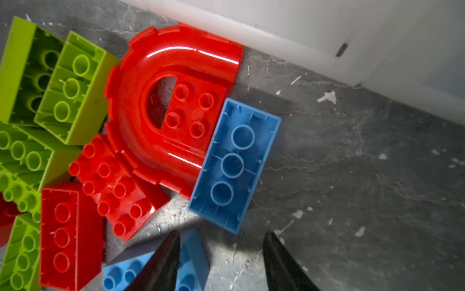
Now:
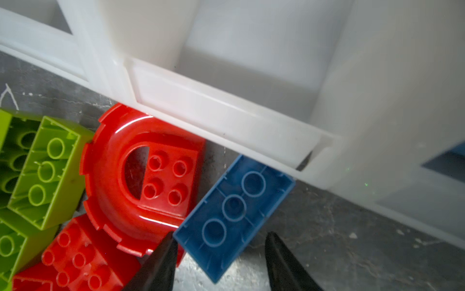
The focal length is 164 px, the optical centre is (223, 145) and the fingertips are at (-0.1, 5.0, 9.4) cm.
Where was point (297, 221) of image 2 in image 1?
[322, 143]
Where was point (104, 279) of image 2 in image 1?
[128, 189]
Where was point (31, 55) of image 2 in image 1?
out of view
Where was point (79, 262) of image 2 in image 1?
[104, 172]
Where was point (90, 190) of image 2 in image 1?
[112, 115]
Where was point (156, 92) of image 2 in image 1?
out of view
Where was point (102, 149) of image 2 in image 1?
[127, 73]
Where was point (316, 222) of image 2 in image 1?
[344, 143]
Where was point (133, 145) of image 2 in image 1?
[160, 74]
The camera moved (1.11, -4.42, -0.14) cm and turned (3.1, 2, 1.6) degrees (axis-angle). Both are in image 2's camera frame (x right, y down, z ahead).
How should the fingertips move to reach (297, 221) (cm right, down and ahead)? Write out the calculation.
In image 1: (322, 143)
Lens distortion: small
With the camera's turn undone = (322, 143) rotated by (-3.1, -2, -1.6) degrees = (314, 149)
Disparity in y = 149 − 221 = -72 px
Pixels from centre = 149 − 145 = 4 px
Depth = (focal length × move down − pixels from centre × move ahead) / disparity = (164 × (-4.42) − 4 × (-0.14)) / (-72) = (-724.88 − (-0.56)) / (-72) = -724.32 / (-72) = 10.1 cm
Right of the camera ≈ 4.6 cm
Down from the camera ≈ 4.4 cm
From the fingertips = (right, down, depth) − fingertips = (4.6, 4.4, 10.1) − (-0.1, 5.0, 9.4) = (4.7, -0.6, 0.7) cm
Between the fingers? maybe
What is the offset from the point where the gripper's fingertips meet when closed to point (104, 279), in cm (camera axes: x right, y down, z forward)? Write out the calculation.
In image 1: (128, 189)
Lens distortion: small
With the camera's turn undone = (128, 189) rotated by (-3.1, -2, -1.6) degrees = (120, 203)
Disparity in y = 203 − 279 = -76 px
Pixels from centre = 203 − 145 = 58 px
Depth = (focal length × move down − pixels from centre × move ahead) / disparity = (164 × (-4.42) − 58 × (-0.14)) / (-76) = (-724.88 − (-8.12)) / (-76) = -716.76 / (-76) = 9.4 cm
Right of the camera ≈ -6.9 cm
Down from the camera ≈ 7.3 cm
From the fingertips = (right, down, depth) − fingertips = (-6.9, 7.3, 9.4) − (-0.1, 5.0, 9.4) = (-6.8, 2.3, 0.0) cm
Between the fingers? no
